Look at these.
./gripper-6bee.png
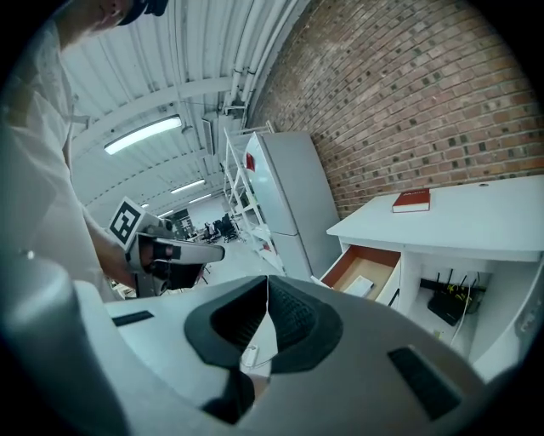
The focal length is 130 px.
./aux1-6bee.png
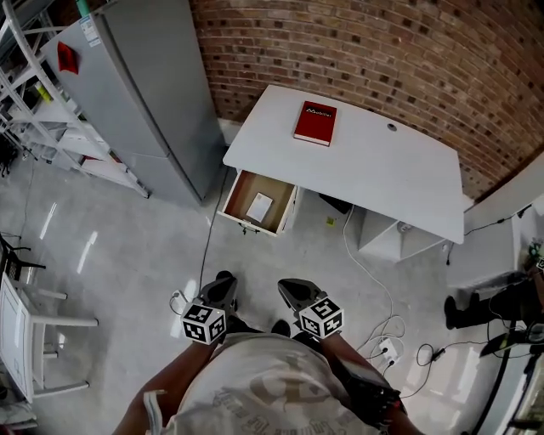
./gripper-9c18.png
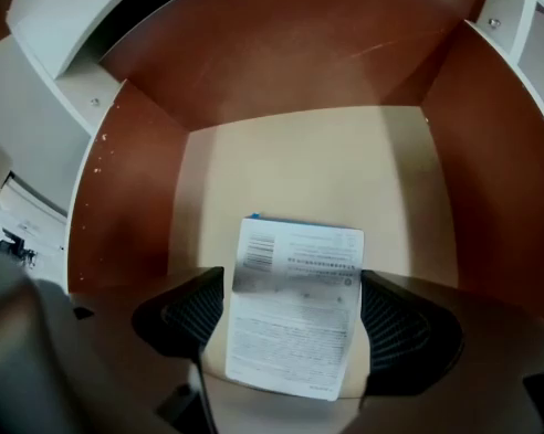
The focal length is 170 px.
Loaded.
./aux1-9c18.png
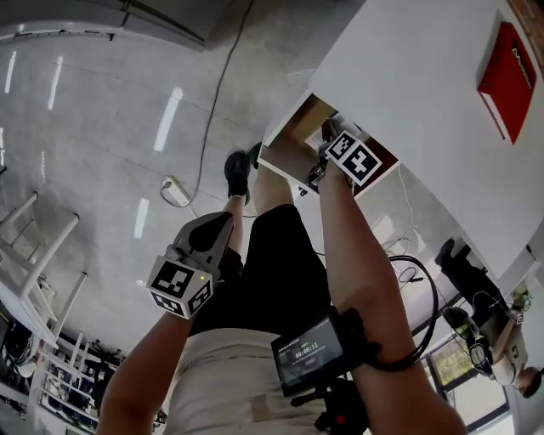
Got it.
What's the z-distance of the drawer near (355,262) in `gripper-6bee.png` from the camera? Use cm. It's about 63.5 cm away.
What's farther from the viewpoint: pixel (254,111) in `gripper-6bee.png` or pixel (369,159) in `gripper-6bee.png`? pixel (254,111) in `gripper-6bee.png`
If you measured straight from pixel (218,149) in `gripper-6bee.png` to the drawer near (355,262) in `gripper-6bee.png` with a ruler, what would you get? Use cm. Just about 339.3 cm.
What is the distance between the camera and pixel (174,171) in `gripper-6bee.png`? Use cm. 317.6 cm from the camera.
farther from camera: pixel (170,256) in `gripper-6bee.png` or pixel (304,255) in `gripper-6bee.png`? Pixel (304,255) in `gripper-6bee.png` is farther.
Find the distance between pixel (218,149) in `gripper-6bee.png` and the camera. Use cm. About 286.4 cm from the camera.
